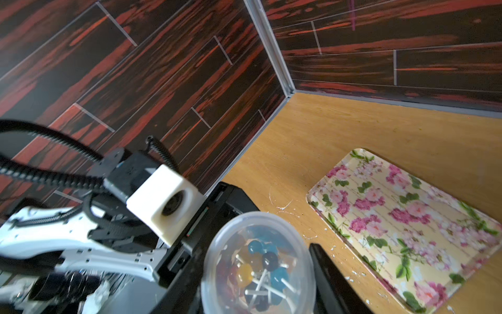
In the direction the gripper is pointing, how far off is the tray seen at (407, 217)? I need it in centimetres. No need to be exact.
~22 centimetres
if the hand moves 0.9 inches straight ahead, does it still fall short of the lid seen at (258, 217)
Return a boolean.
false
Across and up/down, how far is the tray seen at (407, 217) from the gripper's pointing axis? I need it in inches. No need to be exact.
right by 13 inches and down by 7 inches
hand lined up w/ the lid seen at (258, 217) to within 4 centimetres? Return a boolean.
true
